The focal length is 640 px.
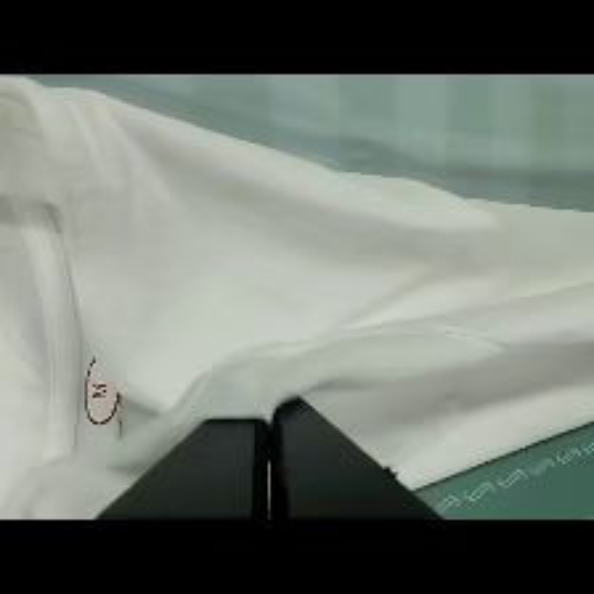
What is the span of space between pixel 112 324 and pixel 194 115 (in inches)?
3.54

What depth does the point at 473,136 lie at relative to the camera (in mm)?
361

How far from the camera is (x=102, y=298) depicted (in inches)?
9.57

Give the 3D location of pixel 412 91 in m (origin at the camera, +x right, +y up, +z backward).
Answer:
(0.070, 0.111, -0.328)

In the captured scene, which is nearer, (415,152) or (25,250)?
(25,250)

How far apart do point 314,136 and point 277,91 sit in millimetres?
27

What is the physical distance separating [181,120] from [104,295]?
75mm

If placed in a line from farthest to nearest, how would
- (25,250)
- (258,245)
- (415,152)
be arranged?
(415,152), (258,245), (25,250)

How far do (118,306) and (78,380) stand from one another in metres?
0.032

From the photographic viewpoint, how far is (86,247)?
0.239 metres

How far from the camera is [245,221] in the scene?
0.889 ft

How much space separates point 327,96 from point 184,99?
0.247 feet

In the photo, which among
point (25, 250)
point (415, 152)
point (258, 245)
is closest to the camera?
point (25, 250)

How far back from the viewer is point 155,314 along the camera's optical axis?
0.254 meters

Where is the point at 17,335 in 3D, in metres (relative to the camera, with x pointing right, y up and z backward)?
(-0.092, -0.010, -0.225)

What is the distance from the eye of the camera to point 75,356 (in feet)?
0.774

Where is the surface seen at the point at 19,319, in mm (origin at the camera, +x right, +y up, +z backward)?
(-91, -4, -225)

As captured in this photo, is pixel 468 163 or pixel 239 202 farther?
pixel 468 163

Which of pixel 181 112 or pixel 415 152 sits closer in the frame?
pixel 181 112

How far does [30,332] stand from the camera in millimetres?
227

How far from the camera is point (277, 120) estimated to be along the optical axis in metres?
0.280

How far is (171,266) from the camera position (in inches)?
10.14
